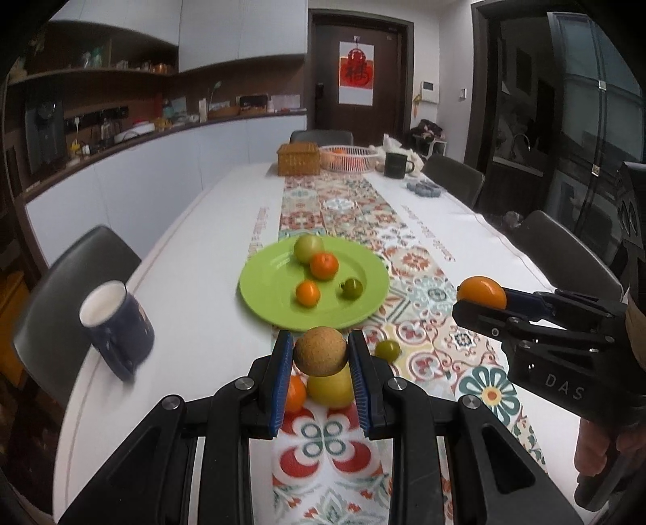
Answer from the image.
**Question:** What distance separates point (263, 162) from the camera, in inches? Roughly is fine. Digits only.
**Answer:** 43

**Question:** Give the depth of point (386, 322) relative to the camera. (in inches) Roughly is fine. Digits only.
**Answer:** 13

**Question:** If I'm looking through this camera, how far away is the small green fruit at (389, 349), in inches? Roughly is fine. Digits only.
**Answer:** 10

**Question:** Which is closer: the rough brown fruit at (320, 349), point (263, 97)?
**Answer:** rough brown fruit at (320, 349)

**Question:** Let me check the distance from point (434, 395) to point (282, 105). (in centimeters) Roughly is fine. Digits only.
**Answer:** 222

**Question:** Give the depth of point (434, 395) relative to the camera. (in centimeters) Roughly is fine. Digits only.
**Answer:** 23

